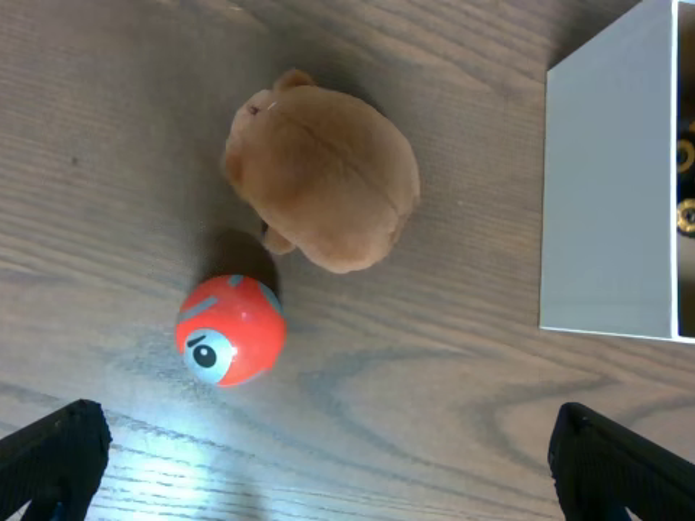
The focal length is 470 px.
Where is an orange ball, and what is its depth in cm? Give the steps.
Position in the image: (229, 335)
Opposite edges: (230, 275), (230, 385)
Size in pixels = 385 - 275 = 110 px
Real size ~ 5.6 cm
Distance from the camera = focal length * real size / size in pixels = 470 * 5.6 / 110 = 23.9 cm
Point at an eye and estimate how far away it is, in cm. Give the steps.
Position in the image: (207, 353)
Opposite edges: (186, 344), (230, 366)
Size in pixels = sqrt((230 - 186)**2 + (366 - 344)**2) = 49 px
Real size ~ 2.4 cm
Distance from the camera = focal length * real size / size in pixels = 470 * 2.4 / 49 = 23.0 cm
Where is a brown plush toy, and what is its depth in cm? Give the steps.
Position in the image: (320, 158)
Opposite edges: (231, 133), (406, 221)
Size in pixels = sqrt((406 - 231)**2 + (221 - 133)**2) = 196 px
Real size ~ 10.2 cm
Distance from the camera = focal length * real size / size in pixels = 470 * 10.2 / 196 = 24.5 cm
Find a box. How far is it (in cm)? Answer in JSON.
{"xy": [645, 282], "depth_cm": 23.6}
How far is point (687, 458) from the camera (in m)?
0.333
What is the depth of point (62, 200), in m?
0.274
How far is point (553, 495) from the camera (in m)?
0.314
